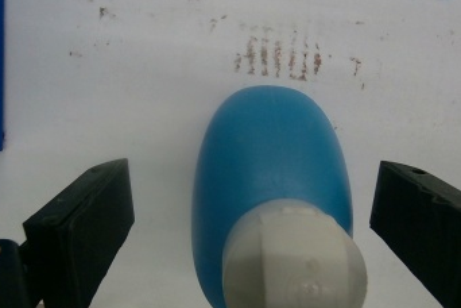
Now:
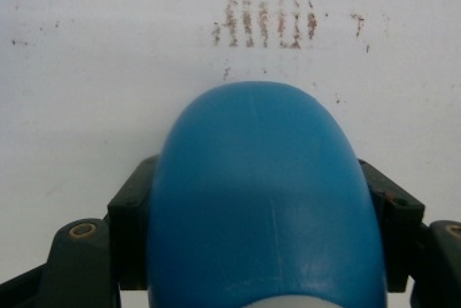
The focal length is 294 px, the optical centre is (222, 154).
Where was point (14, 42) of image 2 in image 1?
[71, 53]
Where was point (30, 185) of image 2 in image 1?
[63, 174]
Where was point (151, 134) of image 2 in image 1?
[174, 140]
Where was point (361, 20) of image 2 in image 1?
[359, 63]
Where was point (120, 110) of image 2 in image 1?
[150, 117]
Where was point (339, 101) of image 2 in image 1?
[336, 128]
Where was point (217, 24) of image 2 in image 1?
[239, 55]
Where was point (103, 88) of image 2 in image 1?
[138, 97]
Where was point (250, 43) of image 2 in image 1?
[264, 73]
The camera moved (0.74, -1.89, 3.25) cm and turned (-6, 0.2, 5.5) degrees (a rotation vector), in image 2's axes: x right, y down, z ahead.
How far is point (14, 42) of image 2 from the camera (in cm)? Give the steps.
In image 1: (71, 53)
Lens distortion: small
Corrected for the turn = (71, 53) rotated by (6, -0.2, -5.5) degrees = (53, 33)
Shift in x = 53 - 14 = 39 px
Pixels from centre = 53 - 222 = -169 px
Depth = (focal length * move right - pixels from centre * move ahead) / shift = (294 * 0.74 - (-169) * 3.25) / 39 = (217.56 - (-549.25)) / 39 = 766.81 / 39 = 19.7 cm
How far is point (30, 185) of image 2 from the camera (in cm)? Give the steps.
In image 1: (63, 174)
Lens distortion: small
Corrected for the turn = (63, 174) rotated by (6, -0.2, -5.5) degrees = (64, 158)
Shift in x = 64 - 30 = 34 px
Pixels from centre = 64 - 222 = -158 px
Depth = (focal length * move right - pixels from centre * move ahead) / shift = (294 * 0.74 - (-158) * 3.25) / 34 = (217.56 - (-513.5)) / 34 = 731.06 / 34 = 21.5 cm
